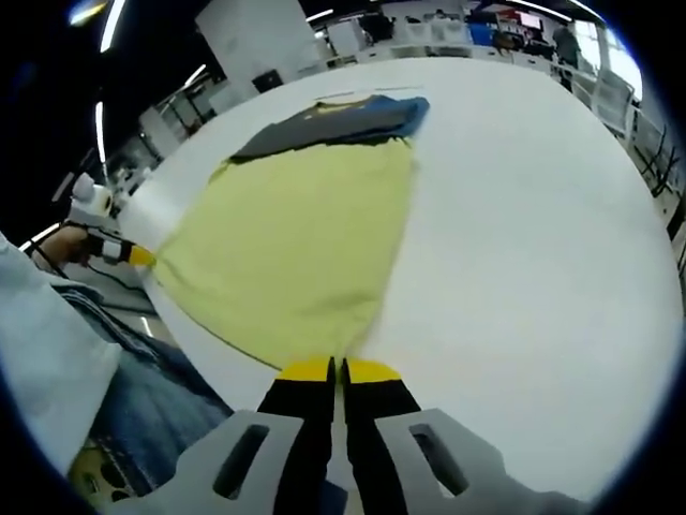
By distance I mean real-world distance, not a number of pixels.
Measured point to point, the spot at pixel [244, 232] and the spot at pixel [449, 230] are nineteen centimetres apart.
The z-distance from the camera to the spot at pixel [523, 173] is fifteen centimetres.
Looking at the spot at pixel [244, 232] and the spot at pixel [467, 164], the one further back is the spot at pixel [244, 232].
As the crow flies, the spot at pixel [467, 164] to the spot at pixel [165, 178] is one hundred five centimetres.
